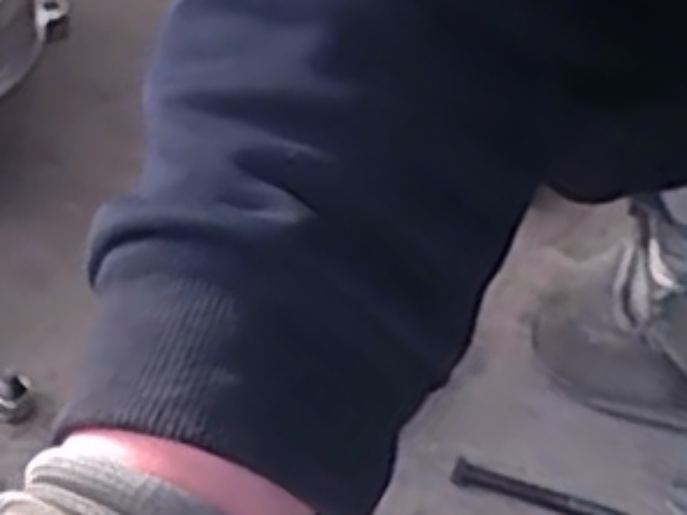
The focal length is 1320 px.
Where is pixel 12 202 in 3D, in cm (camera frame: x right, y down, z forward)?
(-21.4, -3.7, 84.2)

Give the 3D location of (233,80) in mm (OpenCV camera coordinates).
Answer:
(-30, -47, 355)

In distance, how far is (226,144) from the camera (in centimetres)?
34.6

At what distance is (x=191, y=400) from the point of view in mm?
309

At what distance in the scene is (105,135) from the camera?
0.91 metres

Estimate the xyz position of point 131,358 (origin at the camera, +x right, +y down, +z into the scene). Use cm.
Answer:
(-5.1, 2.4, 31.9)

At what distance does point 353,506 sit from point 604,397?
15.48 inches

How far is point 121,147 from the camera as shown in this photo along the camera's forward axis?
2.977 ft

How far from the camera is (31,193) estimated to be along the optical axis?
0.85m

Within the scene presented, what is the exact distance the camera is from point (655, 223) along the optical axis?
2.151 ft

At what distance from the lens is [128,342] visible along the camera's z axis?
1.055 ft

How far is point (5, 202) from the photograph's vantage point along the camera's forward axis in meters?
0.84

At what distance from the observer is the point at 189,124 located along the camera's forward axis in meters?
0.36
